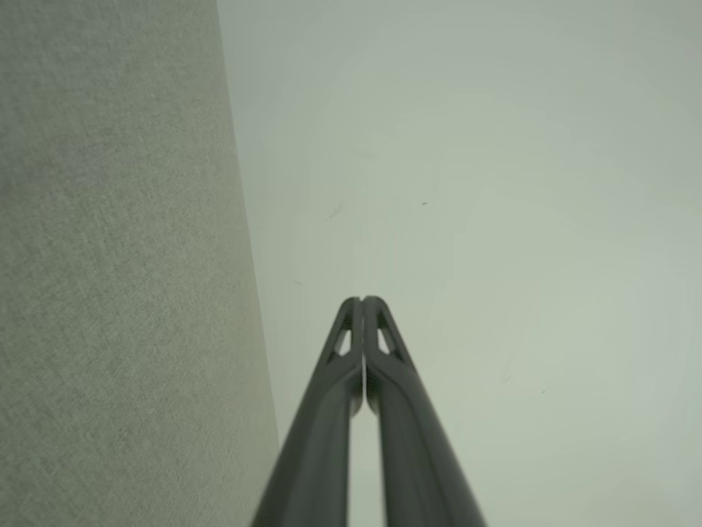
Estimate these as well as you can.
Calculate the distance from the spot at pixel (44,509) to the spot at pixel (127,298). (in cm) About 8.2 centimeters.
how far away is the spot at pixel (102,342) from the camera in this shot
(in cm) About 14.8 centimeters.
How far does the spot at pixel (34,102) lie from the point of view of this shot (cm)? About 11.2 centimeters.
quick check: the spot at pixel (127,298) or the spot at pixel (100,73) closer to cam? The spot at pixel (100,73).
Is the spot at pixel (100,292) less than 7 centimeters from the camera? No.
